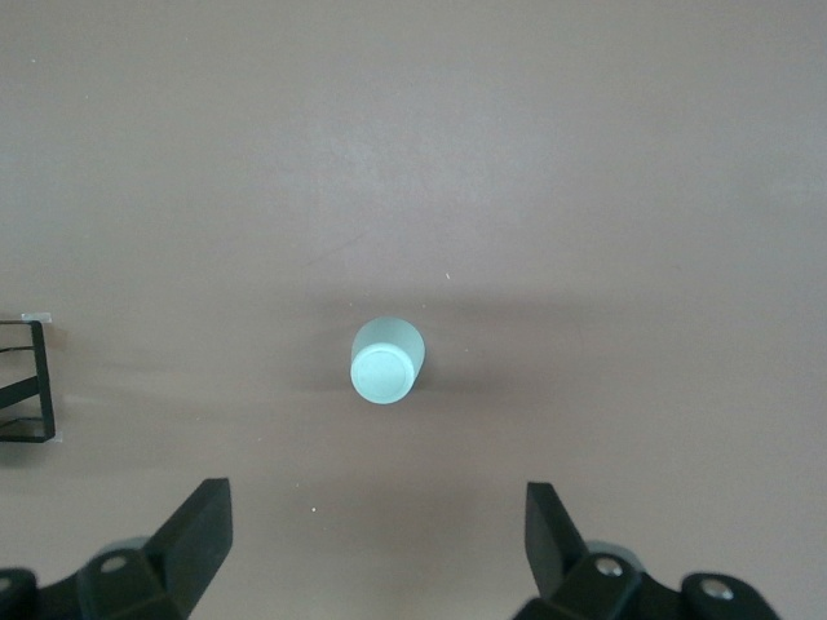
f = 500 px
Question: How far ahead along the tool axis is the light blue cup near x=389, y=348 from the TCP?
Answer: approx. 280 mm

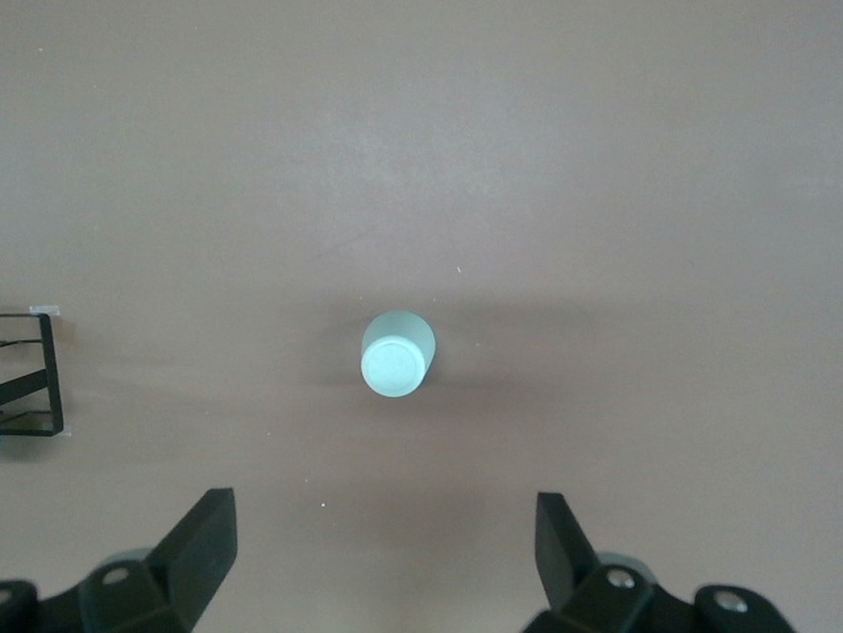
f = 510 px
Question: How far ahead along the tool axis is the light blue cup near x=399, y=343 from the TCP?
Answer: approx. 285 mm

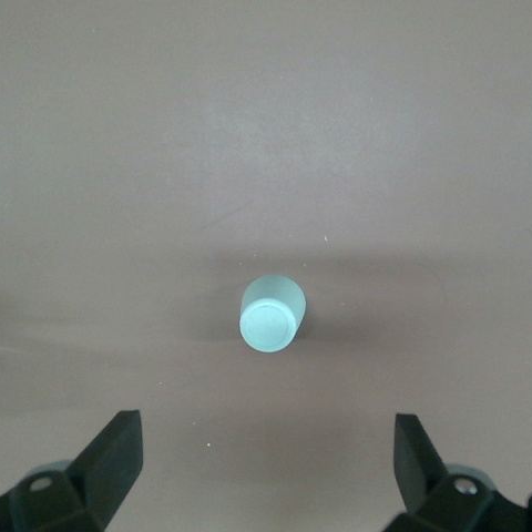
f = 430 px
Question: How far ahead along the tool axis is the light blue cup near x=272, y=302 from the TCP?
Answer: approx. 264 mm

